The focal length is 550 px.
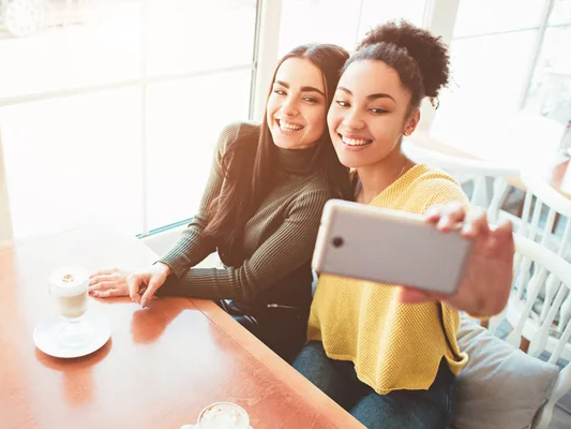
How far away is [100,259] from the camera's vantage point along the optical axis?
4.09 feet

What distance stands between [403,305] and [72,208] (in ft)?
3.87

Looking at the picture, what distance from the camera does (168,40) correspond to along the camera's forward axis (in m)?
1.65

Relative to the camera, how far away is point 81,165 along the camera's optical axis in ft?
5.60

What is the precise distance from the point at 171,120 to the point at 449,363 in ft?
3.76

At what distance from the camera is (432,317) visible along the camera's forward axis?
1.08 m

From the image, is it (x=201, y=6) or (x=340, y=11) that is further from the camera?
(x=340, y=11)

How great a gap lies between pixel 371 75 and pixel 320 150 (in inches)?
9.8

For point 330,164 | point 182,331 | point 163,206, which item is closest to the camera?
point 182,331

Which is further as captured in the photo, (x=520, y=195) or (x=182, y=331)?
(x=520, y=195)

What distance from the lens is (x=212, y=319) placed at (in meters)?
1.10

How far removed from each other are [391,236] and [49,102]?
3.91 feet

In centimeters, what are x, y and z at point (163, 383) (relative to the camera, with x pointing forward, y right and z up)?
(92, -20, -28)

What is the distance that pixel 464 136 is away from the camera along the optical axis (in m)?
2.66

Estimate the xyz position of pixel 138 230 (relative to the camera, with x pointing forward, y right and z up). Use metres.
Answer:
(1.89, -0.50, -0.05)

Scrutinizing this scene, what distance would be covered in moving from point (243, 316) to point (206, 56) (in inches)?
35.0

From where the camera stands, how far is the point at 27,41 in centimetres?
137

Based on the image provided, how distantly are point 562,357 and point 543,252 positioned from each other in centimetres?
46

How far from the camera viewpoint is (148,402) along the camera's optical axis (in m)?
0.88

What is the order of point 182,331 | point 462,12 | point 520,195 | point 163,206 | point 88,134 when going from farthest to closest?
point 520,195 → point 462,12 → point 163,206 → point 88,134 → point 182,331

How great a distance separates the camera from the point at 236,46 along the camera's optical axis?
1833 mm

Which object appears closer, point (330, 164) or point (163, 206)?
point (330, 164)

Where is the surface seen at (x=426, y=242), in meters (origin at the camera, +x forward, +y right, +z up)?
(0.62, 0.16, -0.03)
